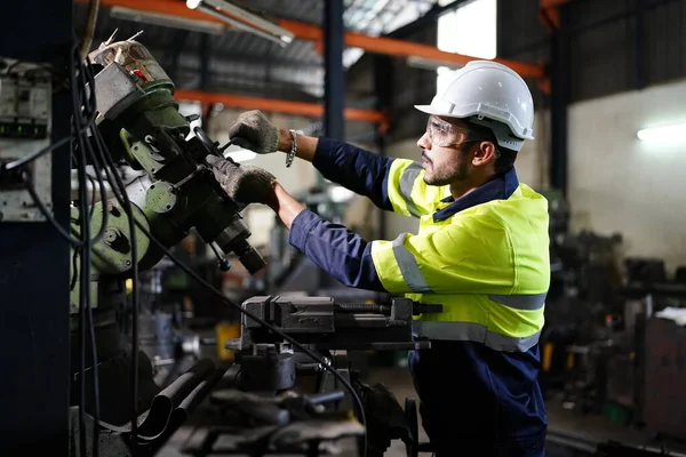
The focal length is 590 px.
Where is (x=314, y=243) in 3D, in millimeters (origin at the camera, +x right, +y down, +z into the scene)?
(-69, 38, 1445)

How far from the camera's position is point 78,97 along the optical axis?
1.07 m

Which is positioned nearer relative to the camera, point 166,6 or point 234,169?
point 234,169

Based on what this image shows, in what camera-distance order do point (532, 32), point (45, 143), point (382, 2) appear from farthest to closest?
point (382, 2)
point (532, 32)
point (45, 143)

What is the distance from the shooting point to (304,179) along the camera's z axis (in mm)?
11758

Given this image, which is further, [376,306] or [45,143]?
[376,306]

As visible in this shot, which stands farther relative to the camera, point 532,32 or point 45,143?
point 532,32

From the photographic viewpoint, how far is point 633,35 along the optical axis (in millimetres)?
6512

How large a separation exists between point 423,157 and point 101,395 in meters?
1.09

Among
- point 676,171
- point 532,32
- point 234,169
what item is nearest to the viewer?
point 234,169

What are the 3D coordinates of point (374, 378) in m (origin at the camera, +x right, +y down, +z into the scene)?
(0.28, 1.33, 5.23)

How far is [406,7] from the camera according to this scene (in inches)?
364

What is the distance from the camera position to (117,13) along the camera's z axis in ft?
16.1

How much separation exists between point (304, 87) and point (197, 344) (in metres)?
8.44

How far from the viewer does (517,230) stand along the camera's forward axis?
1.44m

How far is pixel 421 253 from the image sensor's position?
4.58 feet

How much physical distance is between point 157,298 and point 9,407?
3014 mm

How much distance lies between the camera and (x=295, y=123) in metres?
11.9

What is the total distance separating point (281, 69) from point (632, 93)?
6.53 m

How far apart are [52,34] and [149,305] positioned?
8.88ft

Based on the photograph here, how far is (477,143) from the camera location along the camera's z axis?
61.8 inches

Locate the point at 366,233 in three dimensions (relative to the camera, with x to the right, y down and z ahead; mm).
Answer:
(397, 87, 9992)

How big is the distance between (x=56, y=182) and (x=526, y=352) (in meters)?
1.17
